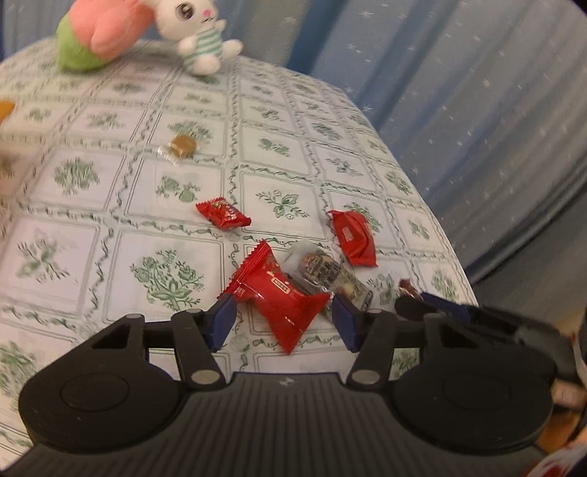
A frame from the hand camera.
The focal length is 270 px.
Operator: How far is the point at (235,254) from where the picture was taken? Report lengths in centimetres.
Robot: 21.2 centimetres
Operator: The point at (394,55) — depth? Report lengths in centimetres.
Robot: 59.2 centimetres
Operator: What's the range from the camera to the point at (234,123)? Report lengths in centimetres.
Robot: 32.1 centimetres
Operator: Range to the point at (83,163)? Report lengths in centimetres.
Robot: 19.9 centimetres
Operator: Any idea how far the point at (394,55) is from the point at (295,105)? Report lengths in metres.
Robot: 0.421 metres
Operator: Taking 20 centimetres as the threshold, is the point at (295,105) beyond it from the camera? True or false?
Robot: true
